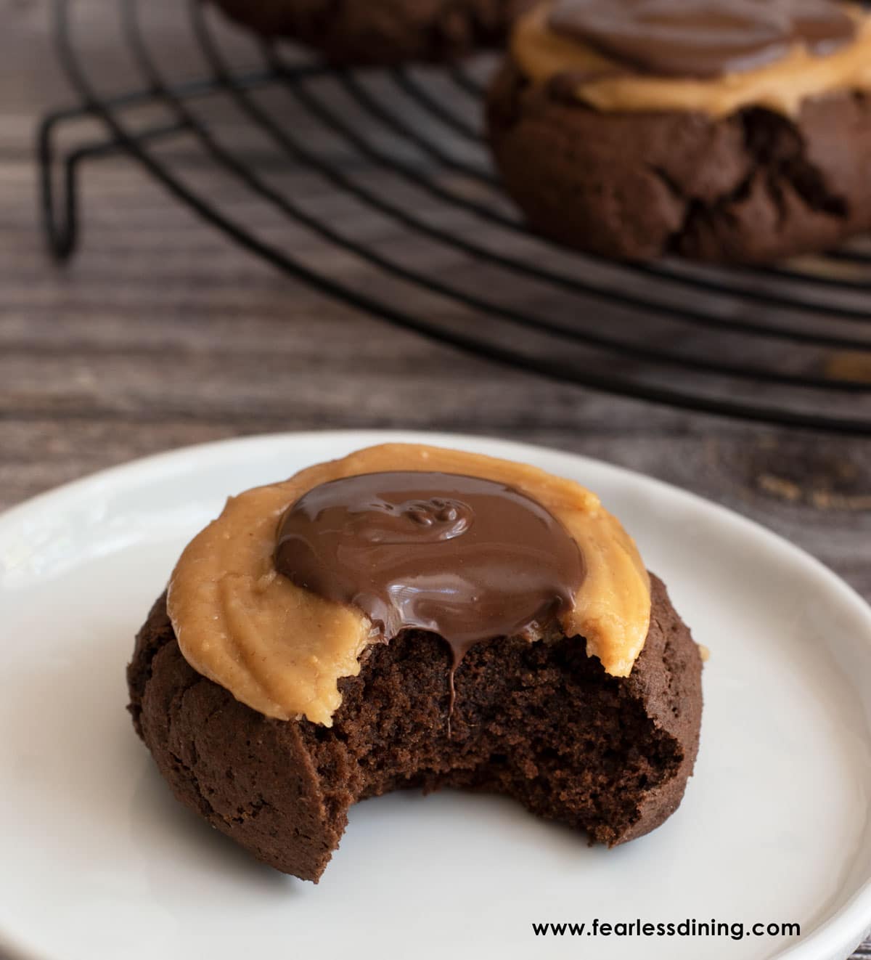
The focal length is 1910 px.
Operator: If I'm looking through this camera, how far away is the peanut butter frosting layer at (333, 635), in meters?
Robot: Looks like 0.24 m.
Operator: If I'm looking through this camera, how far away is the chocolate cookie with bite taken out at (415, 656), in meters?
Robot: Looks like 0.25 m.
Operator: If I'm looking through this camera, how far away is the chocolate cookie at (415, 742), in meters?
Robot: Looks like 0.25 m.
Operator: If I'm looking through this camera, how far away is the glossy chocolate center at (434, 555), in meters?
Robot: Looks like 0.25 m.
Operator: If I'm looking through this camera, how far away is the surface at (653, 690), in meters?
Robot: Looks like 0.25 m.
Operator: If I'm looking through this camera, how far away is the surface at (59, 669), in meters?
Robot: Looks like 0.27 m.
